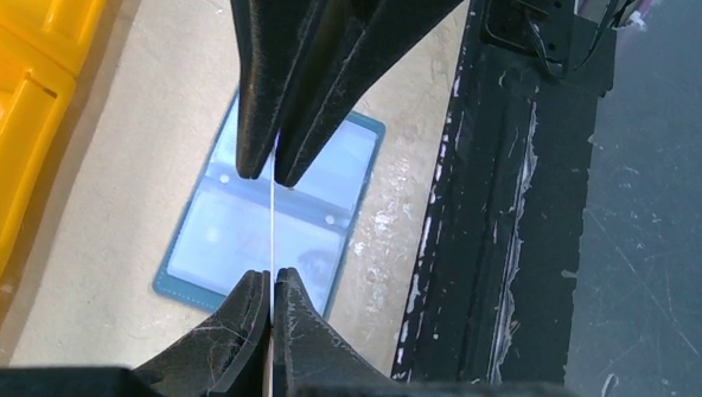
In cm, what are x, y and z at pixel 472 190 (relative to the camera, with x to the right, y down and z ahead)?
(8.2, -0.6, 36.1)

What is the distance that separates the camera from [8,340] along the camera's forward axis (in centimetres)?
26.0

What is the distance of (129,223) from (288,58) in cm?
23.5

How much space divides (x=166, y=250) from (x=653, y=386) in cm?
32.9

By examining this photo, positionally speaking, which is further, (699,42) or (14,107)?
(699,42)

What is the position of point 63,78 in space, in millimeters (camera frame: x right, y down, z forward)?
(-162, -68, 271)

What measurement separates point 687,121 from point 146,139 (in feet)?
1.34

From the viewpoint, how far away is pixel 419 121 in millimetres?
368

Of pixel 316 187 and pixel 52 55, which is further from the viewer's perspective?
pixel 316 187

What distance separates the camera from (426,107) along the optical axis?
37.3 centimetres

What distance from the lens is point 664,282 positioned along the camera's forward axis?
0.38 m

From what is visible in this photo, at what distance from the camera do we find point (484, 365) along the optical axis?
32.8cm

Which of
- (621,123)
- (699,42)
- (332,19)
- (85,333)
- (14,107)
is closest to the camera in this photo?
(332,19)

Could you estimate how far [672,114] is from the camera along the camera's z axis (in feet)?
1.39

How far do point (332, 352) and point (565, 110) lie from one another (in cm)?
36.2

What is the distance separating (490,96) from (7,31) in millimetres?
311

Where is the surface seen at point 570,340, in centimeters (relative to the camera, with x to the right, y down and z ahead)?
(14.3, 9.3, 34.8)

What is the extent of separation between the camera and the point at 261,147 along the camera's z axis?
0.12m

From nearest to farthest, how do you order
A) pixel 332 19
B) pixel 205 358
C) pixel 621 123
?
pixel 205 358
pixel 332 19
pixel 621 123

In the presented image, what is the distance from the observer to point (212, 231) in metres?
0.30

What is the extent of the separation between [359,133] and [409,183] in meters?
0.05

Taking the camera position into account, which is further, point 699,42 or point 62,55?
point 699,42

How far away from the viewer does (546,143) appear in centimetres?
38.3
